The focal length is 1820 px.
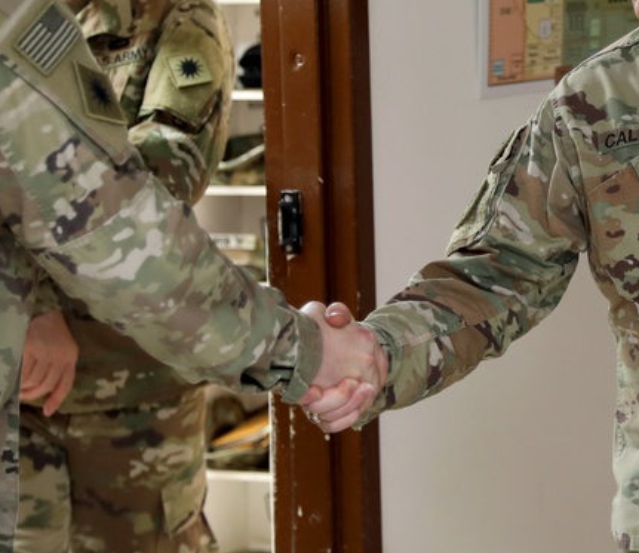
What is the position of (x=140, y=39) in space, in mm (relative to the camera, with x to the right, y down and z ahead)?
(-339, -448, 3452)

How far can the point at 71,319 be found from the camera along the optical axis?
333 cm

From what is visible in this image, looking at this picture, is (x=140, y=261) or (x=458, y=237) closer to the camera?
(x=140, y=261)

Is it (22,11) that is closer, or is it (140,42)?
(22,11)

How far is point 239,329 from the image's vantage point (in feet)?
6.88

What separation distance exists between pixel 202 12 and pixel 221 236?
174 cm

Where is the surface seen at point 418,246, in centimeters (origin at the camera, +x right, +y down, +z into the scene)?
(18, -5, 324)

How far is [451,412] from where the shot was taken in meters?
3.31

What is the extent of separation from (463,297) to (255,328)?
19.7 inches

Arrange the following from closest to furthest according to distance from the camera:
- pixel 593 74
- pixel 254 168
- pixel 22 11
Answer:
pixel 22 11 < pixel 593 74 < pixel 254 168

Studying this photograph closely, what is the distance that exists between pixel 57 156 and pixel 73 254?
0.35 ft

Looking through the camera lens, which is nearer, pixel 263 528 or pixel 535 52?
pixel 535 52

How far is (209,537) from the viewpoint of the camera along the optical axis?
11.8 ft

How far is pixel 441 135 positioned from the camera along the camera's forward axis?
3275 millimetres

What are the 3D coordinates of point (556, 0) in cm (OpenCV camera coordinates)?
(45, -53, 347)

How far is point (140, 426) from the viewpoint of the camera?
3.41m

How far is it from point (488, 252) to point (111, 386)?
3.32 ft

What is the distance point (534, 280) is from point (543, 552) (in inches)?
42.8

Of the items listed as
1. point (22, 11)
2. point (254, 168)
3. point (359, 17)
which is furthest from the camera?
point (254, 168)

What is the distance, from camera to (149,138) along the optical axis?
3.25 metres

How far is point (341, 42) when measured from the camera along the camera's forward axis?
305 centimetres

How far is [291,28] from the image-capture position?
3.09 metres

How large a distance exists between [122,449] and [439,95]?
882mm
